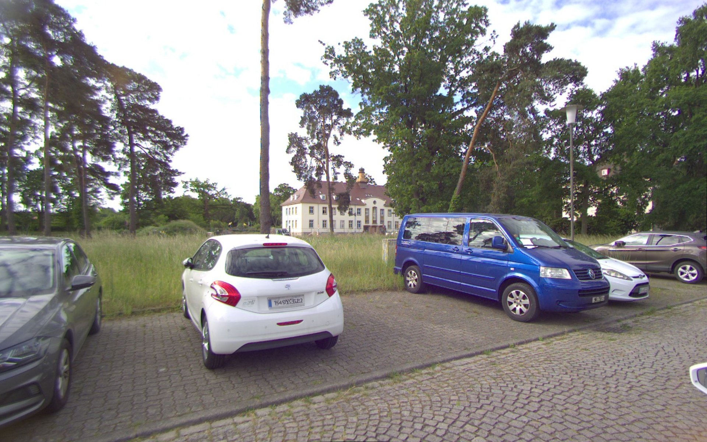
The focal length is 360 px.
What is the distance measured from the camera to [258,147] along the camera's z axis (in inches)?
672

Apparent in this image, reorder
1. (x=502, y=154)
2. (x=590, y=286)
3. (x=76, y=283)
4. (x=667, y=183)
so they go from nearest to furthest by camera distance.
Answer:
(x=76, y=283) → (x=590, y=286) → (x=502, y=154) → (x=667, y=183)

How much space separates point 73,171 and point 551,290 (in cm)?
5681

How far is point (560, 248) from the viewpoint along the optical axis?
22.2 feet

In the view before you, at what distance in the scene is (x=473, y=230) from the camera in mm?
7998

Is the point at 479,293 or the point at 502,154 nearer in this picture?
the point at 479,293

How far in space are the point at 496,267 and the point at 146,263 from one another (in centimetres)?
955

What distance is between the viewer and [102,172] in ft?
147

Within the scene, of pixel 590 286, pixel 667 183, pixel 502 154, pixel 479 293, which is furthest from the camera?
pixel 667 183

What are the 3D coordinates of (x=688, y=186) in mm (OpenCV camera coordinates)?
(37245, -3956, 40629)

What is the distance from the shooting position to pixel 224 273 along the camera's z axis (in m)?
4.20

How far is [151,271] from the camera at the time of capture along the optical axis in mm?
9028

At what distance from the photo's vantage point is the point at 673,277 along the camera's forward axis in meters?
12.1

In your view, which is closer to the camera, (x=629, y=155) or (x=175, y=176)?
(x=175, y=176)

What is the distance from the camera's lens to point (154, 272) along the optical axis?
351 inches

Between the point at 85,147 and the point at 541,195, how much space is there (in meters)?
59.4

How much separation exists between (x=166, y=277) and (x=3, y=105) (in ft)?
122

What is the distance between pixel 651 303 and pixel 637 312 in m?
1.00

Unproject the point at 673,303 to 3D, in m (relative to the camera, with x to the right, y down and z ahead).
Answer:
(7.14, 1.73, 8.16)

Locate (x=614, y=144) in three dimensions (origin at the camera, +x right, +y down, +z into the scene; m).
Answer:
(31.04, -9.14, 43.58)

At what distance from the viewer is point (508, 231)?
8496 millimetres

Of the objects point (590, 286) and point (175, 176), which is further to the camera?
point (175, 176)

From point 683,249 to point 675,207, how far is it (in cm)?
3894
